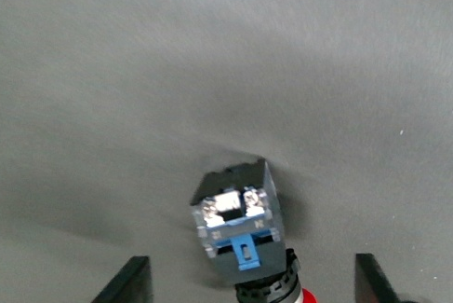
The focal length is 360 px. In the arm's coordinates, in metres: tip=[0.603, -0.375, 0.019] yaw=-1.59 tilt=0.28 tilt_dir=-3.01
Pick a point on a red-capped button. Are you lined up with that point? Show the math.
Red-capped button: pixel (257, 265)
Where the gripper would land: (254, 279)
Offset right in the image ≈ 0.002 m
Offset up in the image ≈ 0.019 m
Image right, in the arm's axes = (cos(yaw), sin(yaw)) = (cos(-1.59), sin(-1.59)) = (-0.019, -1.000)
Image up, in the arm's axes = (-sin(yaw), cos(yaw)) = (1.000, -0.019)
Move = offset right × image right + offset up × image up = 0.002 × (-0.019, -1.000) + 0.019 × (1.000, -0.019) = (0.019, -0.002) m
Goal = tip + move = (0.603, -0.375) + (0.019, -0.002) = (0.622, -0.377) m
Distance to move = √(0.019² + (-0.002)²) = 0.019 m
Lined up (within 0.02 m)? 0.019 < 0.02, so yes
